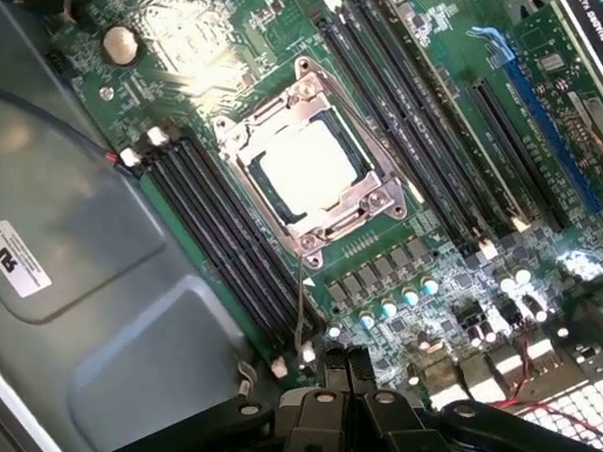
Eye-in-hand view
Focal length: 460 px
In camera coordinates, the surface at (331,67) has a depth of 24.1 cm.
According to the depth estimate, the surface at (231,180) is 26.3 cm from the camera.
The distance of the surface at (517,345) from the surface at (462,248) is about 6.7 cm.
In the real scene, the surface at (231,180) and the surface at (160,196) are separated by 4.5 cm, point to point.
